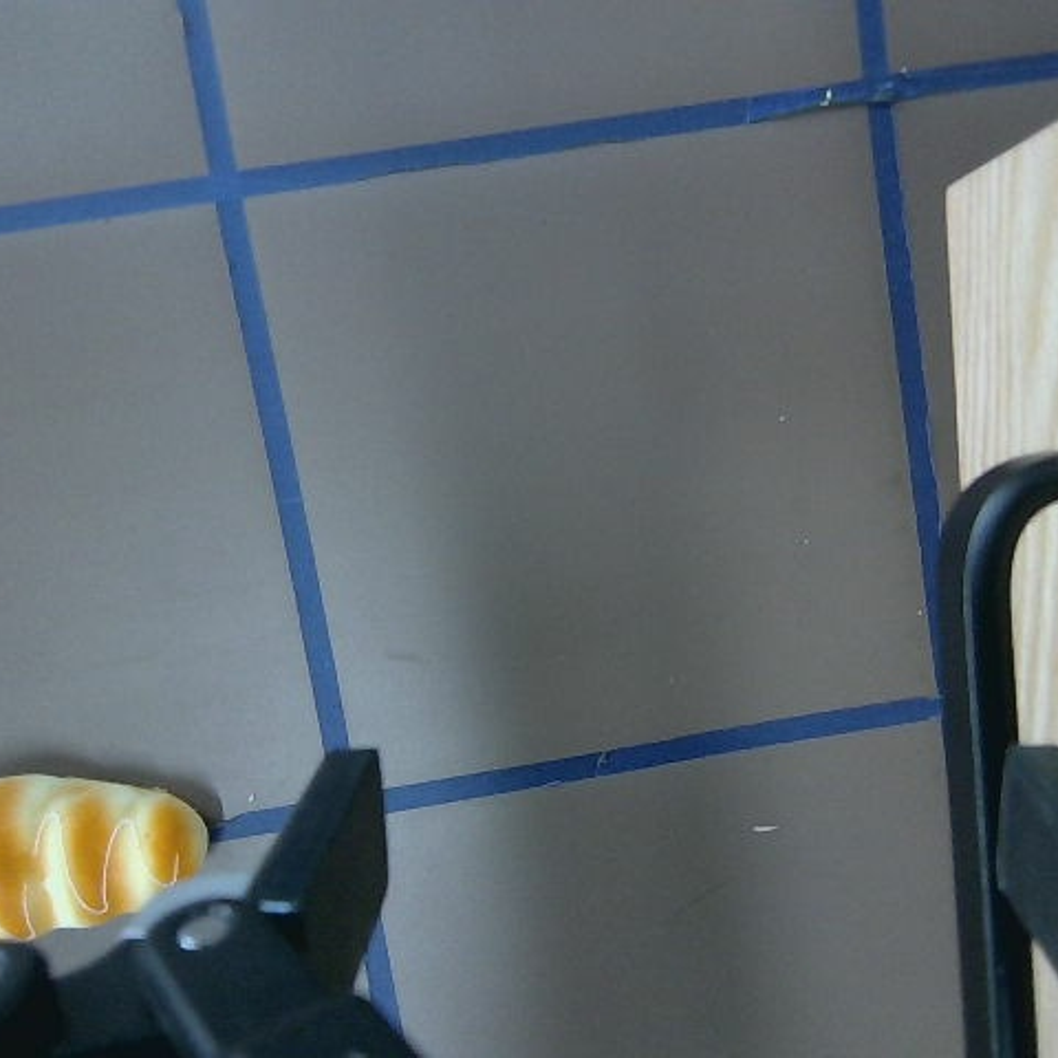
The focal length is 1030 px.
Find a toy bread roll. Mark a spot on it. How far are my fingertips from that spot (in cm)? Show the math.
Where the fingertips would meet: at (691, 776), depth ≈ 15.9 cm
Toy bread roll: at (18, 858), depth ≈ 36.2 cm
Forward = object depth - fingertip depth = 36.2 - 15.9 = 20.3 cm
Right of the fingertips ≈ -22.2 cm
Down from the fingertips ≈ 7.9 cm
Distance = √(forward² + right² + down²) = √(20.3² + (-22.2)² + 7.9²) = 31.1 cm
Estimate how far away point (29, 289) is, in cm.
37.1
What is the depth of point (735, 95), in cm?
37.7
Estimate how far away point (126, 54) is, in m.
0.364
